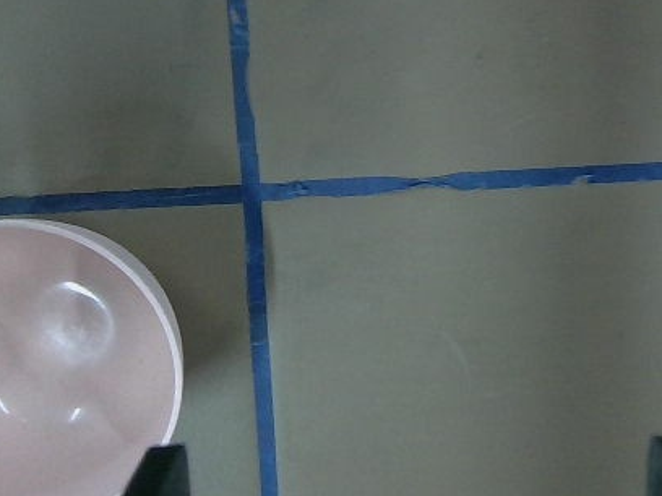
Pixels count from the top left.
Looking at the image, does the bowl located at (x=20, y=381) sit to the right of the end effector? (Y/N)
N
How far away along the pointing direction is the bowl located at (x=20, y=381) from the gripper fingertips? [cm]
Roughly 24.8 centimetres
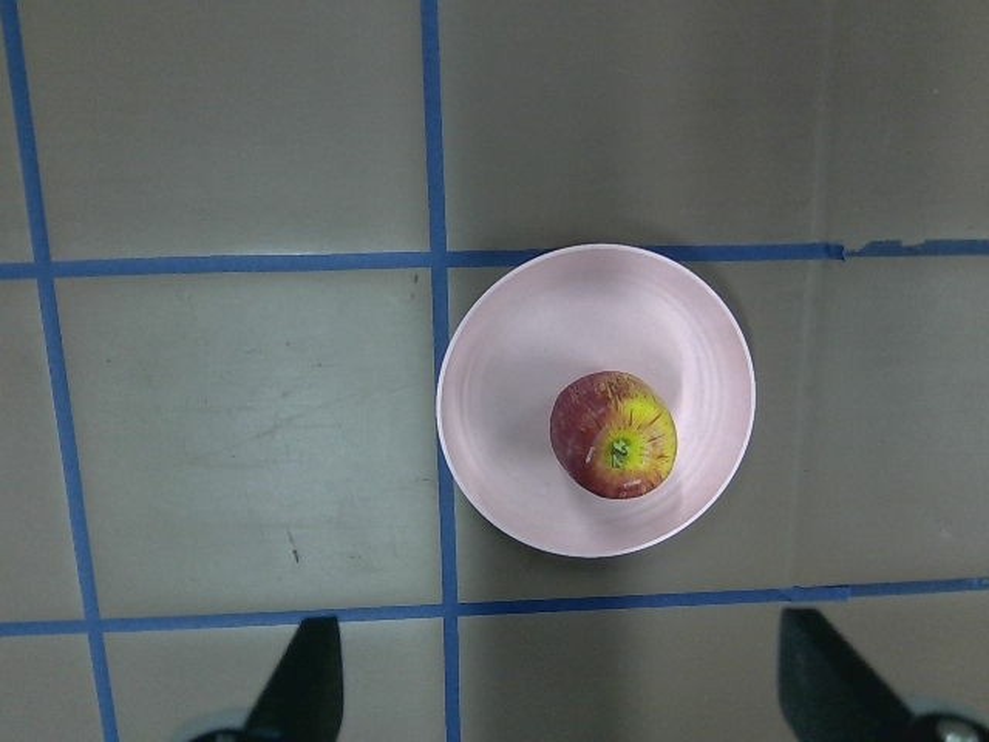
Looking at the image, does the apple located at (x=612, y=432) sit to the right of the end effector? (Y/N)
Y
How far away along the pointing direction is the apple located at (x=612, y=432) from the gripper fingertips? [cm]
Roughly 24.4 centimetres
